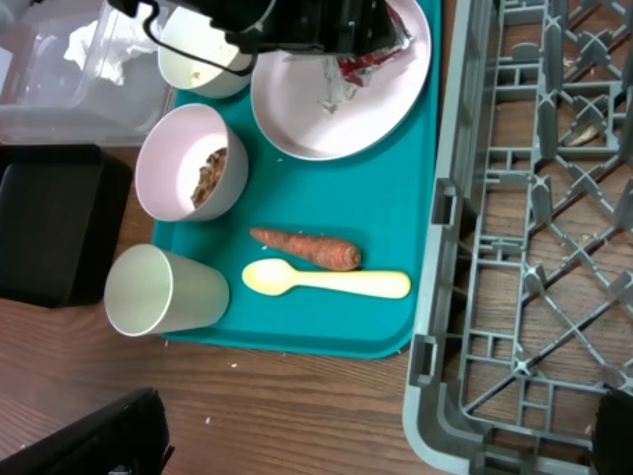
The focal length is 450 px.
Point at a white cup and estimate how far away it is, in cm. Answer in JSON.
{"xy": [165, 290], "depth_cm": 38.4}
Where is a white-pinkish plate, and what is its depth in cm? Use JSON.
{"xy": [314, 134], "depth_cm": 43.5}
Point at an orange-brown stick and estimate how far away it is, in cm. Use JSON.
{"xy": [325, 250], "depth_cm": 38.2}
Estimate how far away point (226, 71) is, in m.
0.445
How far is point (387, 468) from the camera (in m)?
0.355
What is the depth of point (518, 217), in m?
0.353
